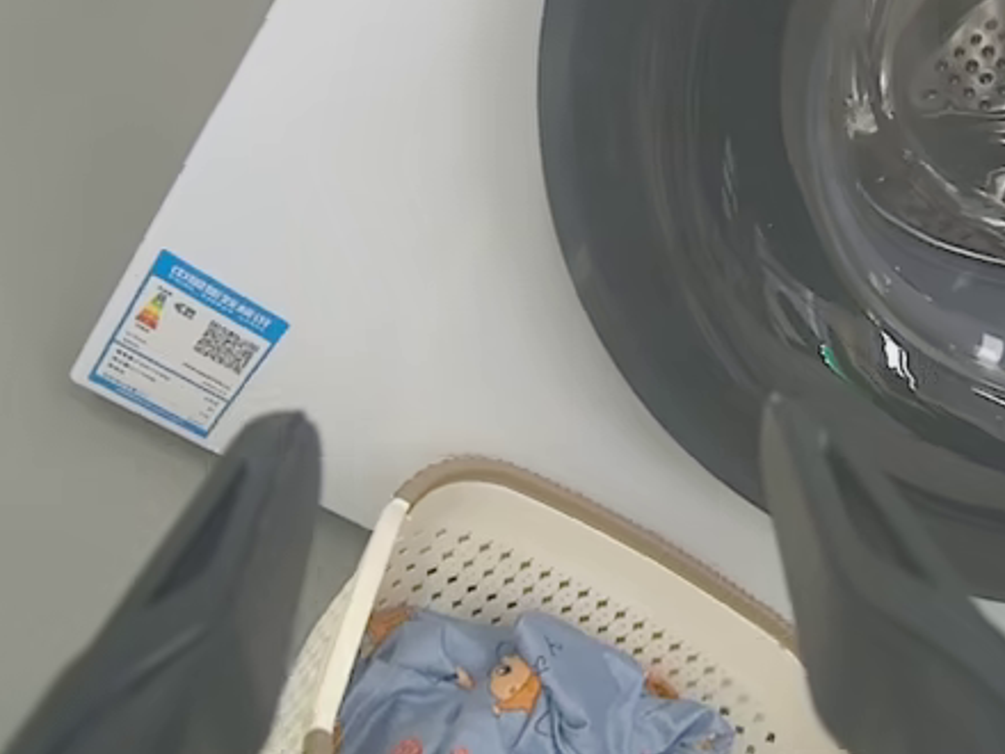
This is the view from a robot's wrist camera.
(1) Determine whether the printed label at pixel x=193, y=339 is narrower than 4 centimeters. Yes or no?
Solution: no
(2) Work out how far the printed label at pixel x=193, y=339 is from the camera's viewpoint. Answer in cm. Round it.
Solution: about 52 centimeters
